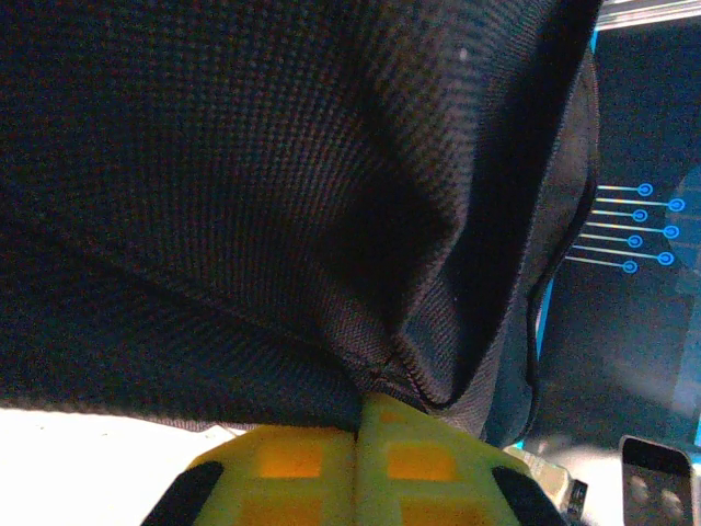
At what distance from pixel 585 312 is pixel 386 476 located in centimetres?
68.1

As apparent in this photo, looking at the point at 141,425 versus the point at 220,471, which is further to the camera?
the point at 141,425

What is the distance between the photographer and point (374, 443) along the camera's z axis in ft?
0.224

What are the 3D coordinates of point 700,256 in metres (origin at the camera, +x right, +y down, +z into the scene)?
(0.465, -0.007, 0.560)

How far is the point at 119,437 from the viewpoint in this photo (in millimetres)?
155

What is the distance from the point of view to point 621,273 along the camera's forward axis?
61.4 centimetres

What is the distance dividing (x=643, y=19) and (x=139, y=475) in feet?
2.549

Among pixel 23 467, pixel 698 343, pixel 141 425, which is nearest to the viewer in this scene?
pixel 23 467

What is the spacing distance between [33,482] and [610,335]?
2.258 ft

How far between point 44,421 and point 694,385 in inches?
28.00

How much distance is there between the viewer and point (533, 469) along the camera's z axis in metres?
0.508

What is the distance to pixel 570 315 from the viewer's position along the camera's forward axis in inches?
25.84

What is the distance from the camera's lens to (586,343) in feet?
2.104

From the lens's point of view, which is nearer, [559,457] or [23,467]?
[23,467]

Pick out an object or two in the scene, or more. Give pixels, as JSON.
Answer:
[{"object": "student bag", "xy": [274, 186]}]

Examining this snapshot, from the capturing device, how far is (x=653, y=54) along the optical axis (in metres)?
0.593

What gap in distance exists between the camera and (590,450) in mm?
638

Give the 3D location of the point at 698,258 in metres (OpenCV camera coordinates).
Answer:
(0.462, -0.006, 0.560)
